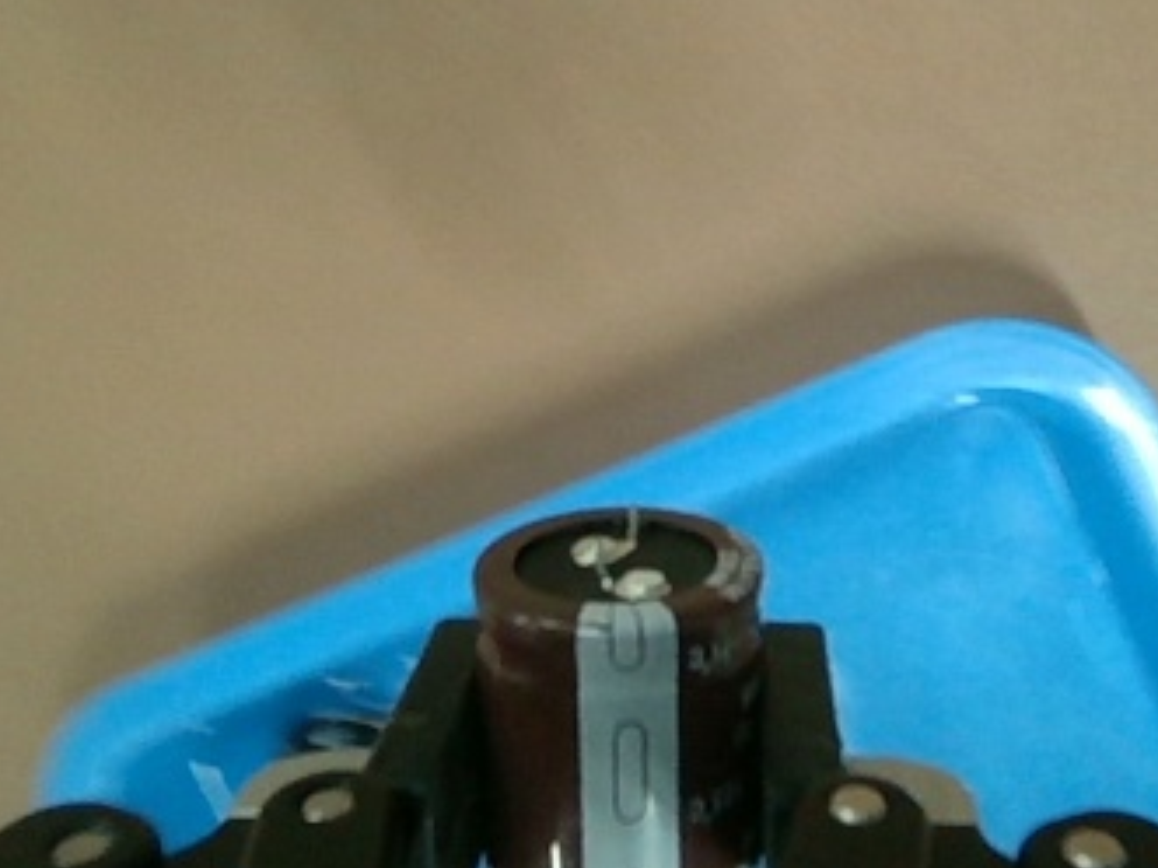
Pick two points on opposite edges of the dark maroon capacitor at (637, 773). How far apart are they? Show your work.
Real size: about 2.6 cm
Edges: (495, 773), (757, 773)
Apparent size = 757 - 495 = 262 px
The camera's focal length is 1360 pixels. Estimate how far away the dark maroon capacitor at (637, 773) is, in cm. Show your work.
Distance from the camera = focal length * real size / apparent size = 1360 * 2.6 / 262 = 13.5 cm
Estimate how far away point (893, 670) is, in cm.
30.8
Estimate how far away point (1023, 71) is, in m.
0.288
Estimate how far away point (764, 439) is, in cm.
27.1
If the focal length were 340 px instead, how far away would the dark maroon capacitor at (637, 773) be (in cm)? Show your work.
Distance from the camera = focal length * real size / apparent size = 340 * 2.6 / 262 = 3.4 cm
